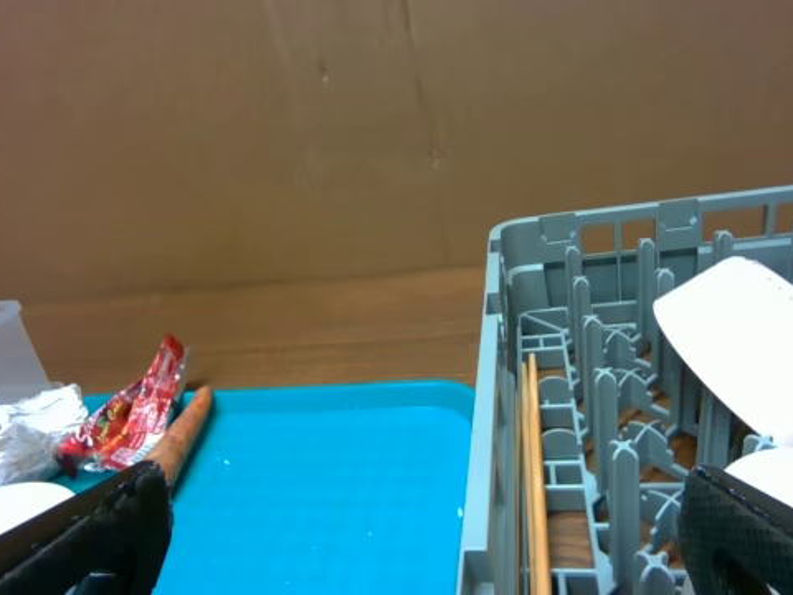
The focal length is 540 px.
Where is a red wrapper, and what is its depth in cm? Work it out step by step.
Position in the image: (118, 437)
Endpoints: (86, 467), (184, 367)
Size in pixels = √((184 − 86)² + (467 − 367)²) = 140 px
True size ≈ 10.6 cm
Distance = focal length × true size ÷ size in pixels = 540 × 10.6 ÷ 140 = 40.9 cm
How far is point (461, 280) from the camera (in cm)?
60.4
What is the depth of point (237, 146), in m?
0.628
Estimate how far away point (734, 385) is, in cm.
23.6
